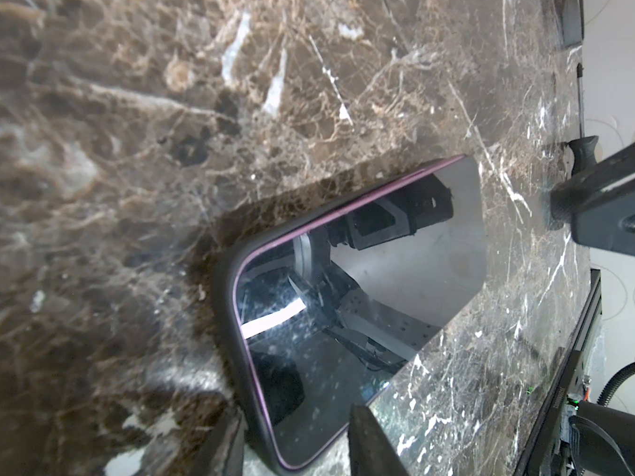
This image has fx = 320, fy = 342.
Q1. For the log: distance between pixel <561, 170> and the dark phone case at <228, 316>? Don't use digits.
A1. four hundred twenty-four millimetres

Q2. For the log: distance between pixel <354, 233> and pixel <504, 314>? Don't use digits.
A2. two hundred three millimetres

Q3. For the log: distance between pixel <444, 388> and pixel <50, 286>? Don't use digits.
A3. one hundred ninety-seven millimetres

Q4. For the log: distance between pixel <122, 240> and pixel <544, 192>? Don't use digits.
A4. three hundred seventy-two millimetres

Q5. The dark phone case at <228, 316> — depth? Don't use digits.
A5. eighty-three millimetres

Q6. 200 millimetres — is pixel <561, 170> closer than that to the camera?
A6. nope

